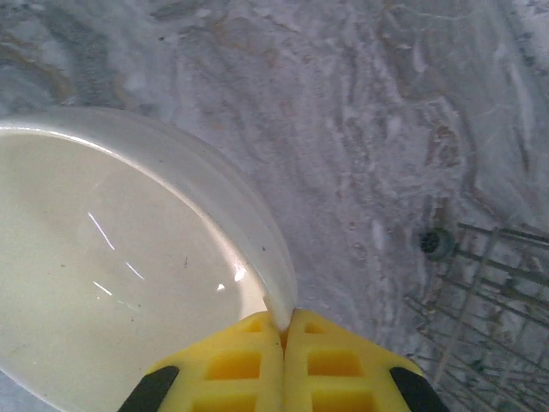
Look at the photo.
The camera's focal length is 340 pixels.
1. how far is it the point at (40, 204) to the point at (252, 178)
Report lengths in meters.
0.187
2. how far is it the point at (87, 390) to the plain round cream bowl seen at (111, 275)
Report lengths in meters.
0.043
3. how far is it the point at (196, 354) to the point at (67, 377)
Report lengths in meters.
0.091
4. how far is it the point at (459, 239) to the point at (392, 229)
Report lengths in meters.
0.098
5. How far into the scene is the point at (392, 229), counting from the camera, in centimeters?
35.3
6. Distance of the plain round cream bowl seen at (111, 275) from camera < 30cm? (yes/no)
yes
